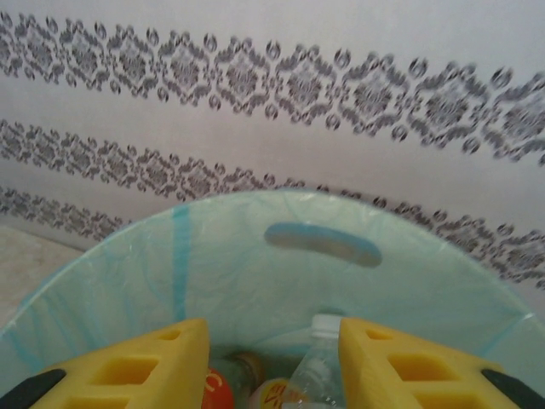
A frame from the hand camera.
Compared with the jaws, the white cap @ (326,324) is off to the right.
Measured along the approach axis, the fingertips are short of the bottle @ (235,375) by 14.0 centimeters.
With respect to the fingers, the bottle @ (235,375) is located on the left.
The camera sees the white cap @ (326,324) at a depth of 27.9 centimeters.
